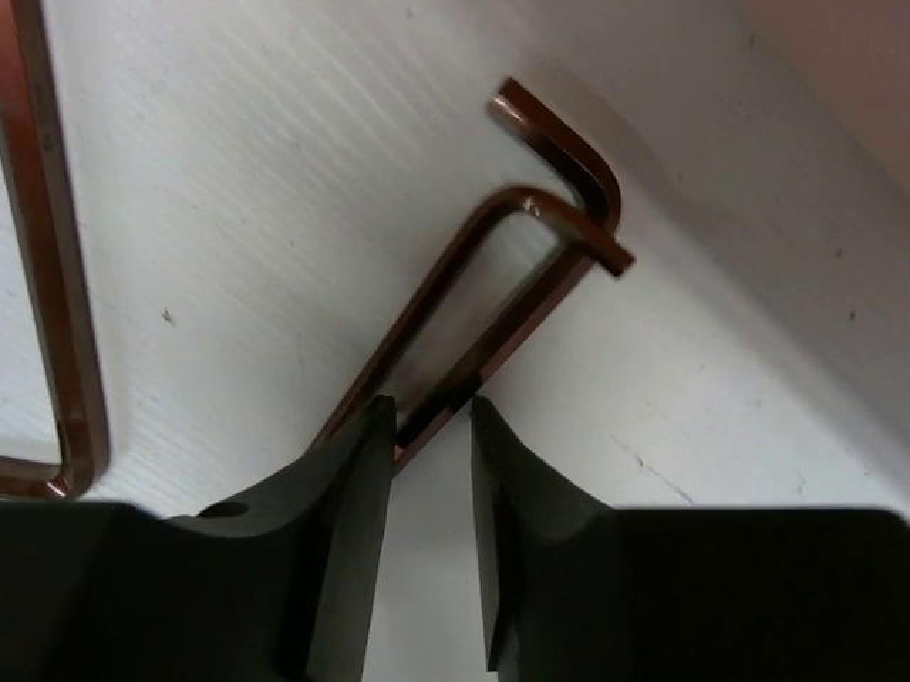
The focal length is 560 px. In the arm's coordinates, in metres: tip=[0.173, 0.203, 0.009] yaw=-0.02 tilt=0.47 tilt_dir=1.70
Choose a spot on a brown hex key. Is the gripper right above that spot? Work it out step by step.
Brown hex key: at (36, 174)
Spot straight below the gripper: (431, 411)
Error right in the image ≈ -0.090 m
Error up in the image ≈ 0.060 m
Image right, in the arm's axes = (cos(yaw), sin(yaw)) = (cos(-0.02), sin(-0.02)) = (1.000, -0.020)
Image up, in the arm's axes = (-sin(yaw), cos(yaw)) = (0.020, 1.000)
Move = error right * image right + error up * image up = -0.090 * (1.000, -0.020) + 0.060 * (0.020, 1.000) = (-0.089, 0.062) m
Goal = tip + move = (0.173, 0.203) + (-0.089, 0.062) = (0.084, 0.265) m
Length of the move = sqrt((-0.089)^2 + 0.062^2) = 0.108 m
Lined up (within 0.02 m)? 0.108 >= 0.02, so no
